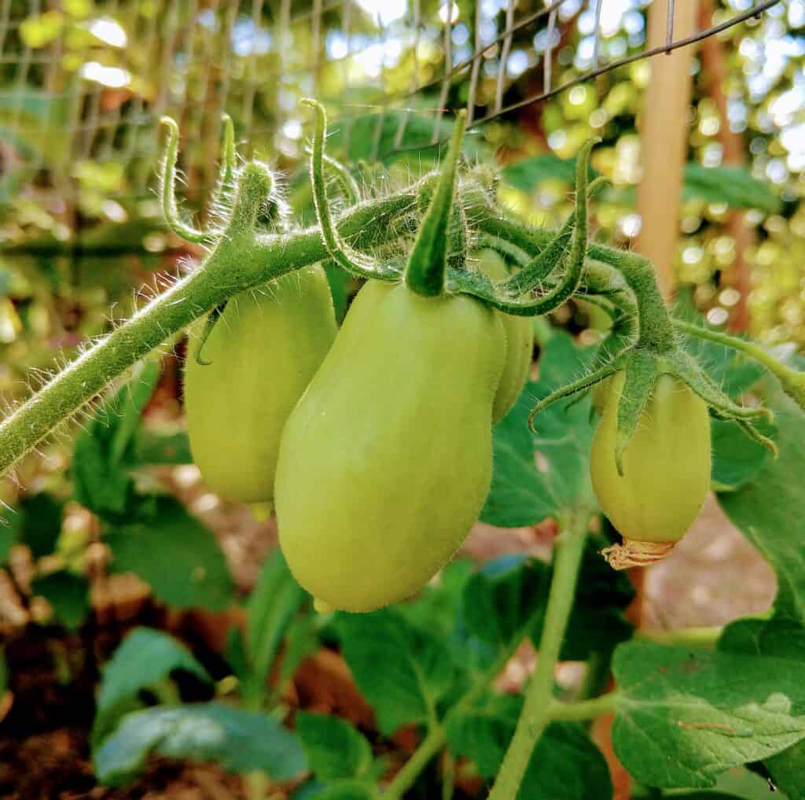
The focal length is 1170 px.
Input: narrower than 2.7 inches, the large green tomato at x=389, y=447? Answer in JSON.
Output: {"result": true}
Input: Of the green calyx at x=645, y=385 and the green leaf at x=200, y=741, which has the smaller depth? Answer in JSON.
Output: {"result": "green calyx"}
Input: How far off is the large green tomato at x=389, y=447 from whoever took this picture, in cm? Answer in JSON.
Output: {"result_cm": 21.4}
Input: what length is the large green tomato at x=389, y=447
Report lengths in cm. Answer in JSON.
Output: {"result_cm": 6.2}
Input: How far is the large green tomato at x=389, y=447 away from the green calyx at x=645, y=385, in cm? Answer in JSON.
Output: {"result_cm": 5.8}
